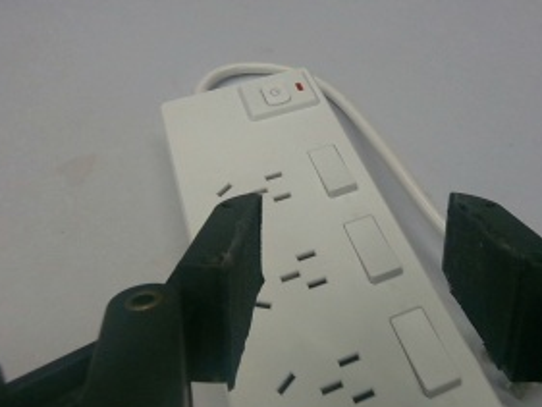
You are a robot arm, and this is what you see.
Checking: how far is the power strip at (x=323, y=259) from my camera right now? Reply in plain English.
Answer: Maybe 16.9 cm.
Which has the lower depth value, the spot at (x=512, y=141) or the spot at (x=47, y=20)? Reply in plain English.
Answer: The spot at (x=512, y=141), it seems.
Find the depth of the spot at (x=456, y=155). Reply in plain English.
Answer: It's 22.5 cm away.
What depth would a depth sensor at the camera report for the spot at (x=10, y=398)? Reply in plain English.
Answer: 6.1 cm or so.
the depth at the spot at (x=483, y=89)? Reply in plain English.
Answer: Around 25.5 cm.
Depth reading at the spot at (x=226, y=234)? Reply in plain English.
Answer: It's 8.4 cm away.
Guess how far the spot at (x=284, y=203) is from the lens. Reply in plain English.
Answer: 18.6 cm from the camera.
